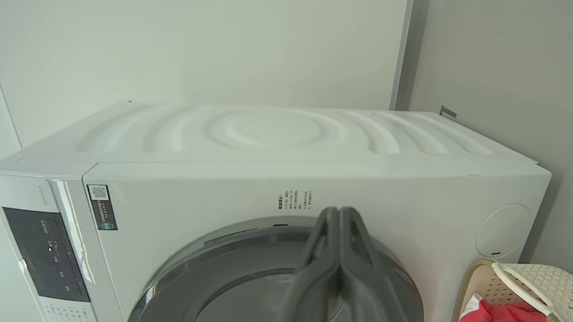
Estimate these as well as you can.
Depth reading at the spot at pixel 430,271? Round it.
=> 19 inches
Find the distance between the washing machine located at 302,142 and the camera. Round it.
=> 23 inches
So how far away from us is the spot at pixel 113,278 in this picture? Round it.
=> 19 inches
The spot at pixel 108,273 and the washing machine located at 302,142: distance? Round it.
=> 14 inches
